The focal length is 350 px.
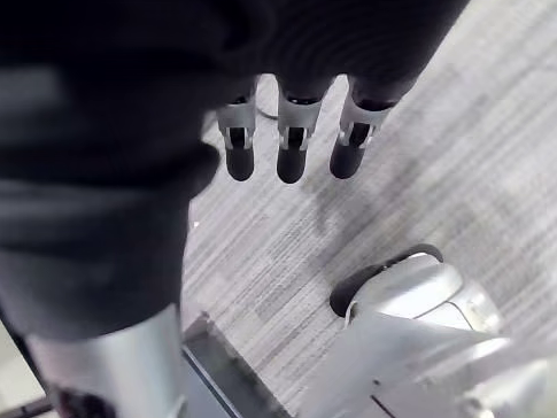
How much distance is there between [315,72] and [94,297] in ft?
0.223

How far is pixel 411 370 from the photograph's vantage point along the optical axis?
0.504 ft

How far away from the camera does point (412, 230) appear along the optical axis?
58.0cm

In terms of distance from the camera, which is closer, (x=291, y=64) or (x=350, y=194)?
(x=291, y=64)

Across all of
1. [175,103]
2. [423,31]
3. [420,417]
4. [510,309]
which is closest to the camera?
[175,103]

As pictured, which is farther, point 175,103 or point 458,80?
point 458,80

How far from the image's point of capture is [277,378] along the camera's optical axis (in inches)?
23.33

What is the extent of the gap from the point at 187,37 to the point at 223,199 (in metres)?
0.631

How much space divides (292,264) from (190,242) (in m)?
0.211

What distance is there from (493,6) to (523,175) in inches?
10.79

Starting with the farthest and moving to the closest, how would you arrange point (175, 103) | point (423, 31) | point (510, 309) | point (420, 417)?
point (510, 309) > point (420, 417) > point (423, 31) > point (175, 103)

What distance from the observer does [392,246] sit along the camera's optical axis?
1.913 ft

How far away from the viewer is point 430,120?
603 millimetres

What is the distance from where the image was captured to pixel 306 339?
59.2cm

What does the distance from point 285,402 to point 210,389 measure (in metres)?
0.143

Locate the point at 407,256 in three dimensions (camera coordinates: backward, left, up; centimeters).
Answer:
(-57.7, -20.5, -7.8)

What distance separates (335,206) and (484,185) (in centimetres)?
22.0

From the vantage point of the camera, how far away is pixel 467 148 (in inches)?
23.02

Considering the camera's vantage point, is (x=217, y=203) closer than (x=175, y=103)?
No

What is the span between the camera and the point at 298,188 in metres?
0.638

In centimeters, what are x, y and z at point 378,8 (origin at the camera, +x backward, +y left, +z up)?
(-6.9, -1.8, 3.6)

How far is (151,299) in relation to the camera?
0.062 m

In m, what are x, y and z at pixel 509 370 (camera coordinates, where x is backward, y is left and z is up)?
(-0.139, -0.090, -0.063)
